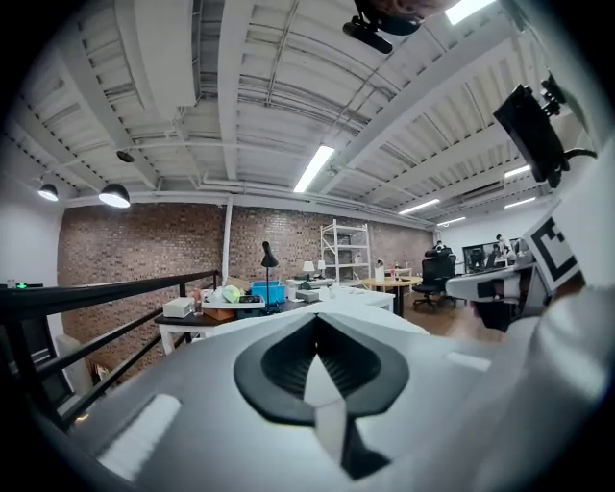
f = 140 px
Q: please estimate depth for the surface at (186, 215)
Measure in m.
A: 2.48
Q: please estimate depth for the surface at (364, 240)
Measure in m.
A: 4.13
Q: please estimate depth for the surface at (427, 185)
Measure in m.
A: 3.25
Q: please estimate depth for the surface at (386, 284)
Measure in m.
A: 1.83
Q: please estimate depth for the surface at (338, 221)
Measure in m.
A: 3.91
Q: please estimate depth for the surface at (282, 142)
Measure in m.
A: 2.04
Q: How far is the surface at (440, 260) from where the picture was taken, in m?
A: 2.63
